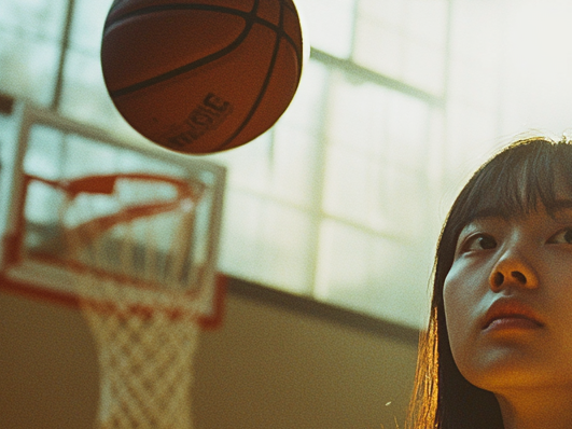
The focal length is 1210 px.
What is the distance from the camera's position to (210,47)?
283cm

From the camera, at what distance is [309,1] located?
6.78 meters

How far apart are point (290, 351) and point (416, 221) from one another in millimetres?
1107

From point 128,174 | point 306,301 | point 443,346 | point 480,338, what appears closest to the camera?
point 480,338

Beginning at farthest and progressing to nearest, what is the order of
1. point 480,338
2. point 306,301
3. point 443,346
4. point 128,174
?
point 306,301, point 128,174, point 443,346, point 480,338

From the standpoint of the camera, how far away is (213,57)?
284cm

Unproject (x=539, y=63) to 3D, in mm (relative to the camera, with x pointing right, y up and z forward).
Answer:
(1645, 991, 7790)

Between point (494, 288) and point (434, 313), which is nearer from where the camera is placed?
point (494, 288)

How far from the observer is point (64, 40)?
592 centimetres

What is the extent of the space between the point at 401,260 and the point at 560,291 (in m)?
5.34

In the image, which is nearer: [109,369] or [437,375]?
[437,375]

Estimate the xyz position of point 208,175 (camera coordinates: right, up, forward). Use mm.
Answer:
(-334, 174, 5480)

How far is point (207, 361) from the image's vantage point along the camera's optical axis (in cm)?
595

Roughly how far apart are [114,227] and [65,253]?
0.27m

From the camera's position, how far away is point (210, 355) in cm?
596

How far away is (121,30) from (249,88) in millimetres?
318

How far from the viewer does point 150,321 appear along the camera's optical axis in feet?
17.4

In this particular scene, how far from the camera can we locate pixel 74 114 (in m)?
5.86

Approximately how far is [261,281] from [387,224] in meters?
0.86

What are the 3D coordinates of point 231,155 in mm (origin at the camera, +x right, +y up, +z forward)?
(-266, 294, 6179)

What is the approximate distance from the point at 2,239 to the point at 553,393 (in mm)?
3568

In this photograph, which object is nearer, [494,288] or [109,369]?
[494,288]

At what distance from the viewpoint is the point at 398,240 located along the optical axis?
667cm
